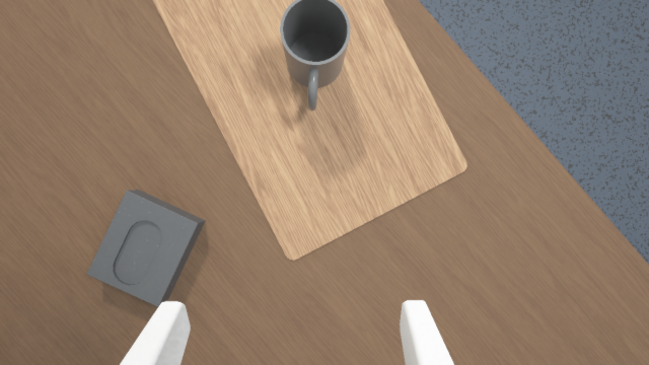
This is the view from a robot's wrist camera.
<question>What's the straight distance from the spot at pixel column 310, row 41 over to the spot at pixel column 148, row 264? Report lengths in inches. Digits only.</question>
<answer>12.8</answer>
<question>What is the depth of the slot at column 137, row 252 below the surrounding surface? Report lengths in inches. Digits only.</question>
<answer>0.2</answer>
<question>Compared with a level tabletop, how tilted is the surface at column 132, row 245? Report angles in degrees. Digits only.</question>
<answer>0</answer>
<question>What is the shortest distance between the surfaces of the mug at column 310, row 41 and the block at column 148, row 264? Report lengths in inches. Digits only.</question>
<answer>7.1</answer>
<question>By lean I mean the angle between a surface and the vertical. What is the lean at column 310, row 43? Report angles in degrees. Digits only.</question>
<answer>90</answer>
